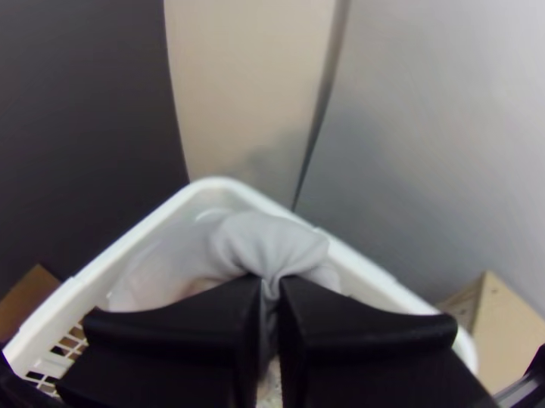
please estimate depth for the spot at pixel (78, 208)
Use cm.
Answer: Measured from the camera, the spot at pixel (78, 208) is 73cm away.
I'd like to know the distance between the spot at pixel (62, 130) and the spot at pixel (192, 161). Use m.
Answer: Between the spot at pixel (62, 130) and the spot at pixel (192, 161), the distance is 0.55m.
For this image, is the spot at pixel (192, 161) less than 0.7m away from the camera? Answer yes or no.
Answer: no
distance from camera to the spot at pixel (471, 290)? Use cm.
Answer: The camera sees the spot at pixel (471, 290) at a depth of 28cm.
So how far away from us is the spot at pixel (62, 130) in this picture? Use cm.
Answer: The range from the camera to the spot at pixel (62, 130) is 55cm.
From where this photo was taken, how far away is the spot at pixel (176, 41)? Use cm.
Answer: The distance from the camera to the spot at pixel (176, 41) is 63cm.
